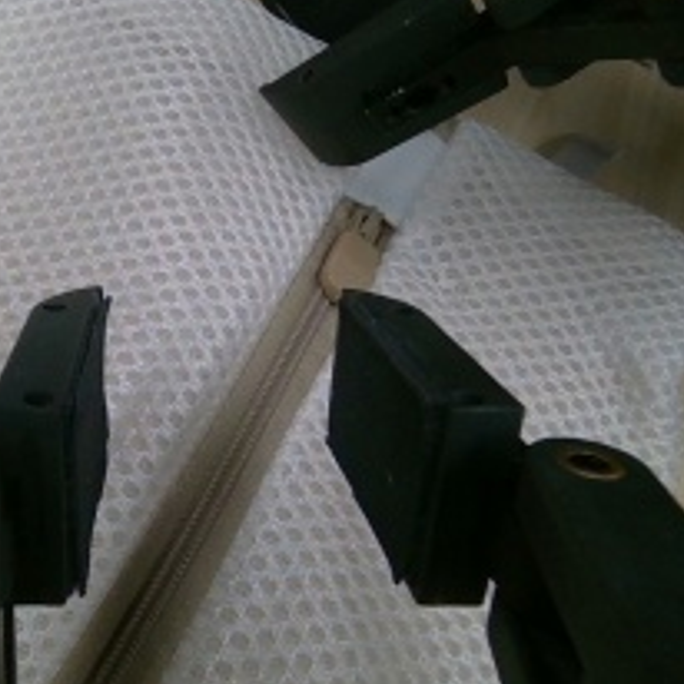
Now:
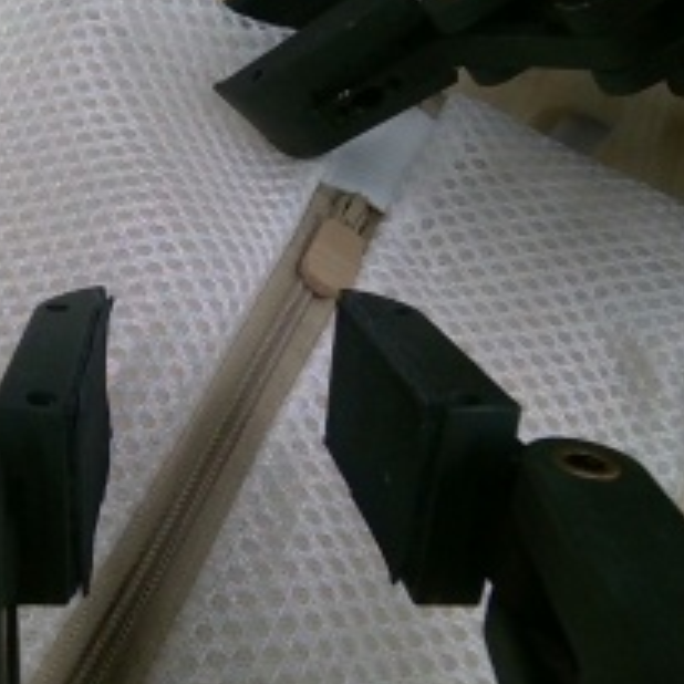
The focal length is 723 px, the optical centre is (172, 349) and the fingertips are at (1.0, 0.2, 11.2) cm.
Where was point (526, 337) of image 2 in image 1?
[528, 347]
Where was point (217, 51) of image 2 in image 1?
[258, 56]
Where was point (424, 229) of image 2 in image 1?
[433, 245]
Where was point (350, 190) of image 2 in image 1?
[368, 204]
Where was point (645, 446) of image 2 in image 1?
[640, 452]
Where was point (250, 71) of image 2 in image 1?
[300, 71]
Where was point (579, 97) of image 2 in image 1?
[585, 124]
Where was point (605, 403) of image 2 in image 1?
[602, 410]
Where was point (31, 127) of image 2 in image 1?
[66, 131]
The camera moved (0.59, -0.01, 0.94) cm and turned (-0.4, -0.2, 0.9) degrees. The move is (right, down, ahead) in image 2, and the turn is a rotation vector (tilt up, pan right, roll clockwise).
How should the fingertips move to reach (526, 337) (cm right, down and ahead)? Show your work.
Same point in image 1: (528, 347)
Lens distortion: small
Without the rotation = (528, 347) rotated by (0.4, 0.2, -0.9) degrees = (531, 336)
Disparity in x = 531 - 526 = 5 px, too small to triangulate
Estimated depth: about 13.9 cm
Right of the camera = (x - centre x) * depth / focal length = (526 - 172) * 13.9 / 723 = 6.8 cm
Down from the camera = (y - centre y) * depth / focal length = (337 - 349) * 13.9 / 723 = -0.2 cm
From the fingertips = (right, down, depth) - fingertips = (6.8, -0.2, 13.9) - (1.0, 0.2, 11.2) = (5.8, -0.4, 2.7) cm
Between the fingers? no
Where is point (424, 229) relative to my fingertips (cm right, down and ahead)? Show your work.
Same point in image 1: (433, 245)
Lens distortion: small, but the parallax is too slight for a reliable depth
Estimated depth: about 14.5 cm
Right of the camera = (x - centre x) * depth / focal length = (424 - 172) * 14.5 / 723 = 5.1 cm
Down from the camera = (y - centre y) * depth / focal length = (229 - 349) * 14.5 / 723 = -2.4 cm
From the fingertips = (right, down, depth) - fingertips = (5.1, -2.4, 14.5) - (1.0, 0.2, 11.2) = (4.1, -2.6, 3.3) cm
Between the fingers? no
